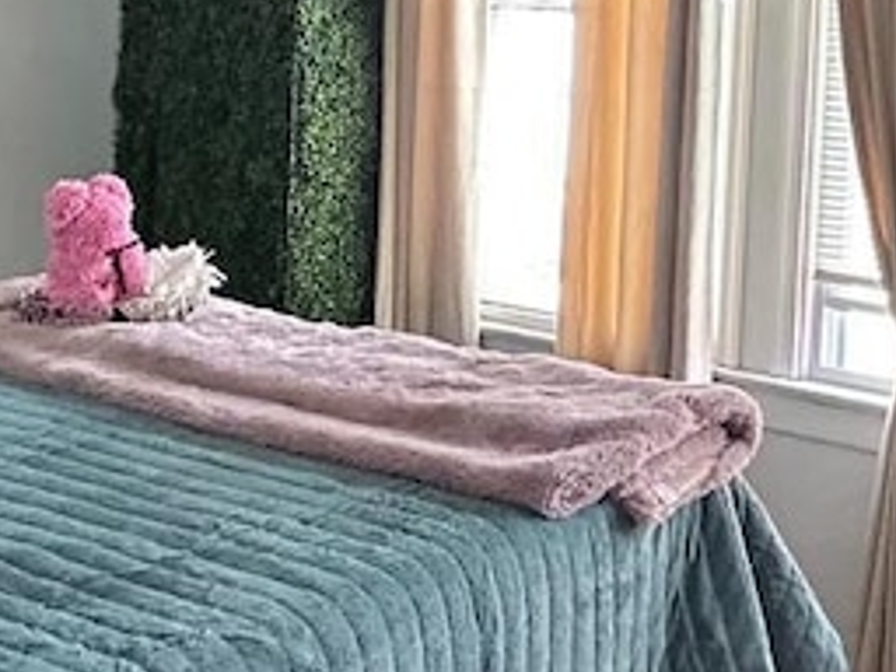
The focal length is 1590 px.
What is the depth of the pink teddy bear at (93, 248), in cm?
310.0
